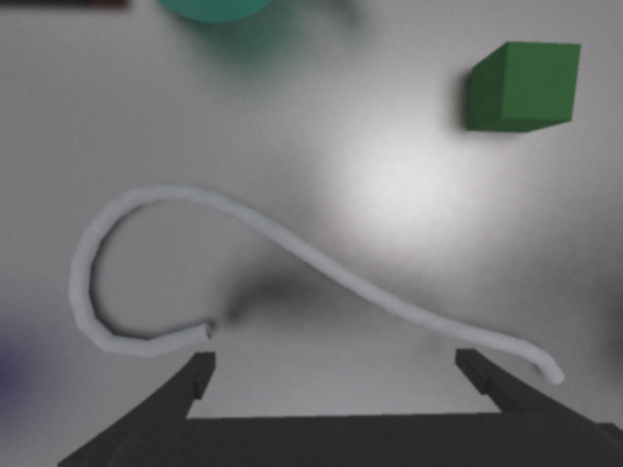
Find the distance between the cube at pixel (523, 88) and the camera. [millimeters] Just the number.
109
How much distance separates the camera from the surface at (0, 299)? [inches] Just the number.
5.5
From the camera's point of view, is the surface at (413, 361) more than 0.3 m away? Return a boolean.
false
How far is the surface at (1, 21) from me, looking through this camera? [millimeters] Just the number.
127
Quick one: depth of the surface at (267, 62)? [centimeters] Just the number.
13.0
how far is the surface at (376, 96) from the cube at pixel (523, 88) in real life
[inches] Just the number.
2.0
